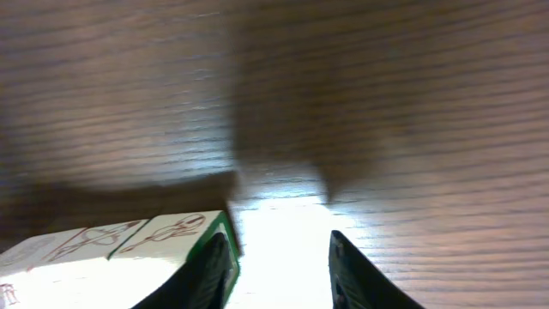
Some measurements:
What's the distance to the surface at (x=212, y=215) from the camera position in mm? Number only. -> 112
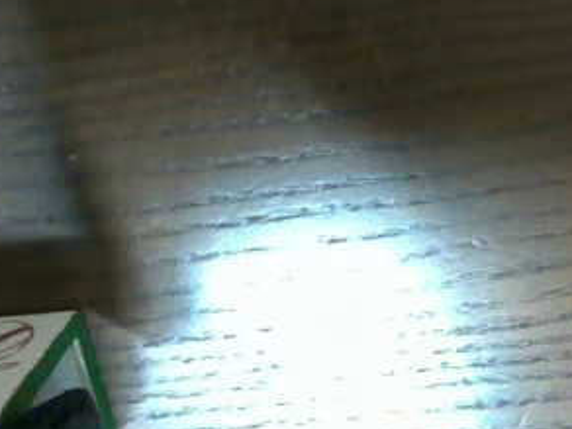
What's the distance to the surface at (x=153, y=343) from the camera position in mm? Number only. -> 120
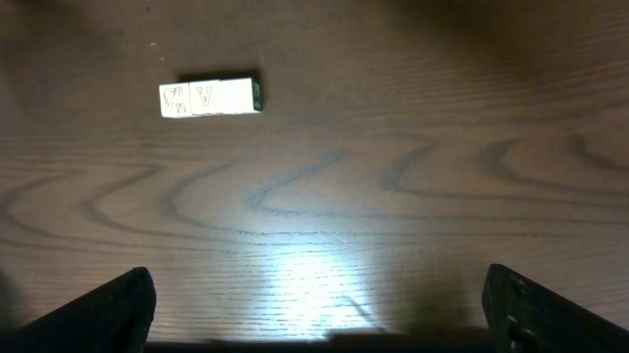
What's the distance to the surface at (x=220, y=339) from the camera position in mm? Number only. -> 371
